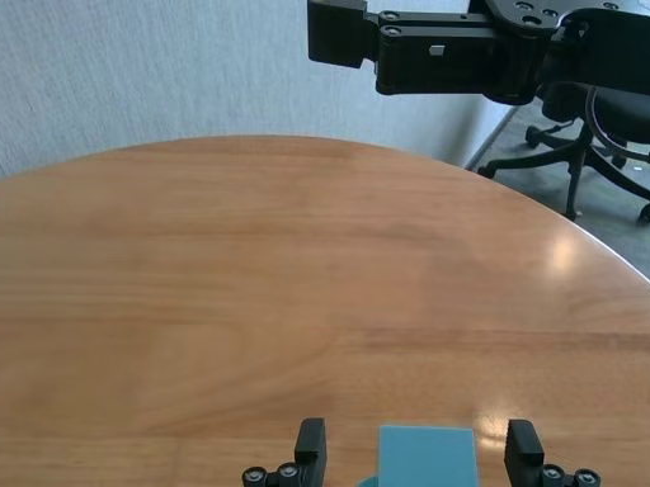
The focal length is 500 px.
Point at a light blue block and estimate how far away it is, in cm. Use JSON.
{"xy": [429, 469], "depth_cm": 14.6}
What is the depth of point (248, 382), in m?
0.273
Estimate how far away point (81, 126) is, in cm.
44.5
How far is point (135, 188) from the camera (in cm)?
38.9
